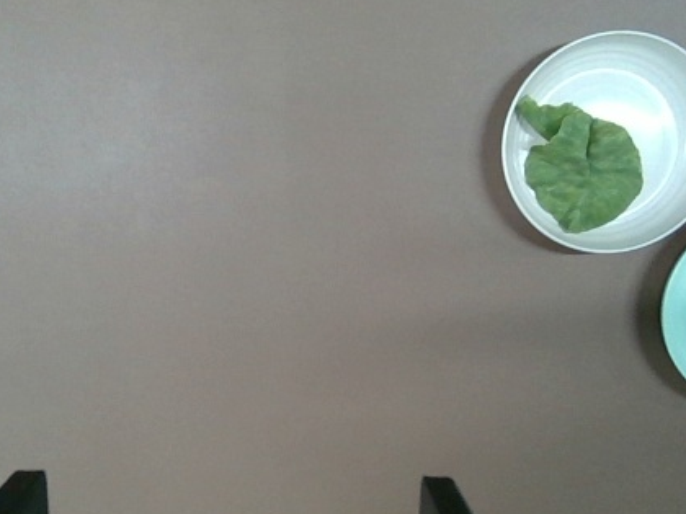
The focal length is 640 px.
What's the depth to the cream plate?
22.5 inches.

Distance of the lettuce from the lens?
22.7 inches.

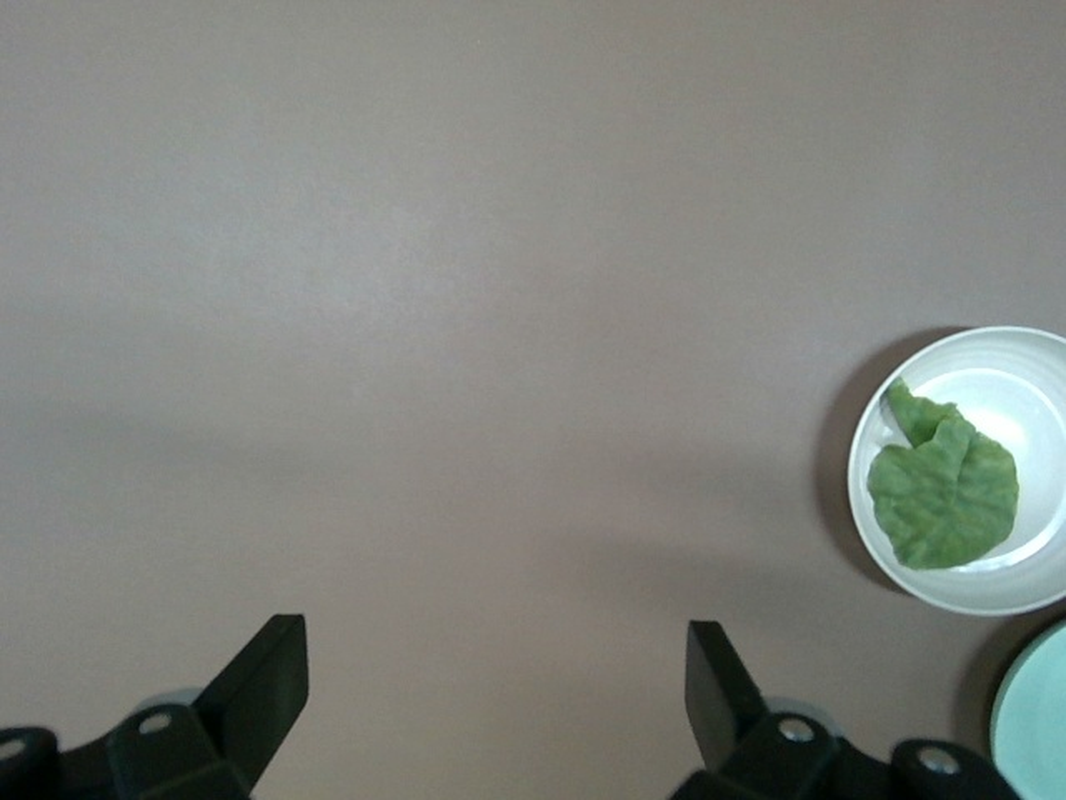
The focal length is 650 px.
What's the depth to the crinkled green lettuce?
17.4 inches.

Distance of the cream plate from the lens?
17.5 inches.

